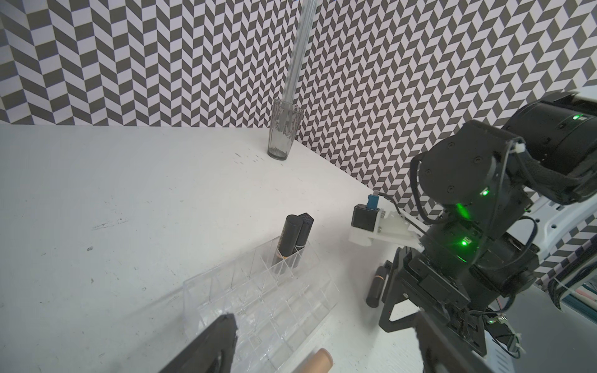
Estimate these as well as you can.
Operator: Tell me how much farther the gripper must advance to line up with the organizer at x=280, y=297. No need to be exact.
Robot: 132 mm.
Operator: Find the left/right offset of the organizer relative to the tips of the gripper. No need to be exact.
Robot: Left 46 mm.
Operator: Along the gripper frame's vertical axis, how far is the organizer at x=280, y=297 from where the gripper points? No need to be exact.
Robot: Down 149 mm.
